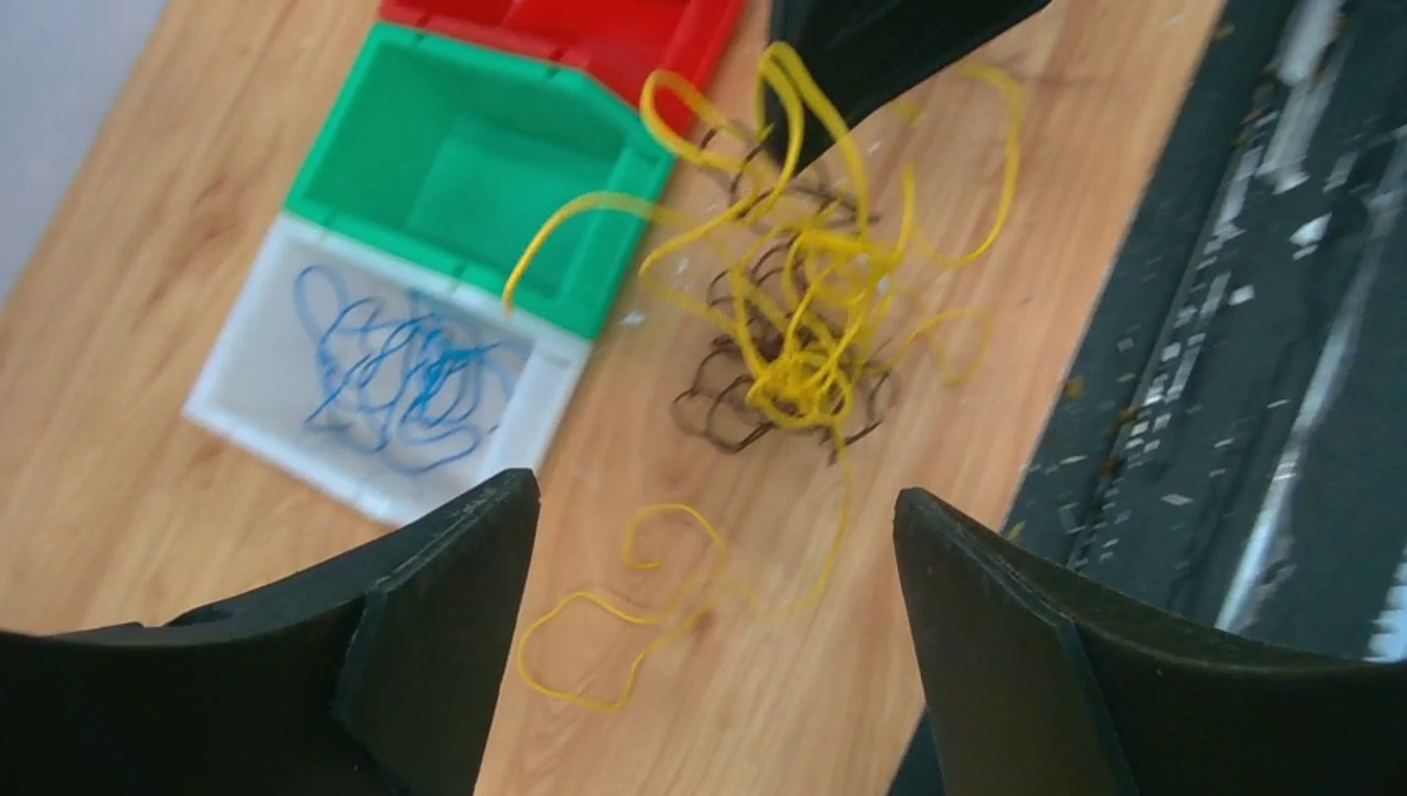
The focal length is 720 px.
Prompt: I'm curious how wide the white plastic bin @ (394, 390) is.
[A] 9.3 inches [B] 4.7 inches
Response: B

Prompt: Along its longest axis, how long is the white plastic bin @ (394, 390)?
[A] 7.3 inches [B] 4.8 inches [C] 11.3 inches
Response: A

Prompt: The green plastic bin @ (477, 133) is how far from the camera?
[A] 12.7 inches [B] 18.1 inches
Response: B

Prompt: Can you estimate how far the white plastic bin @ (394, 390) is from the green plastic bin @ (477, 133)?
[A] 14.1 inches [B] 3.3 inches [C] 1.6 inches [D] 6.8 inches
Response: D

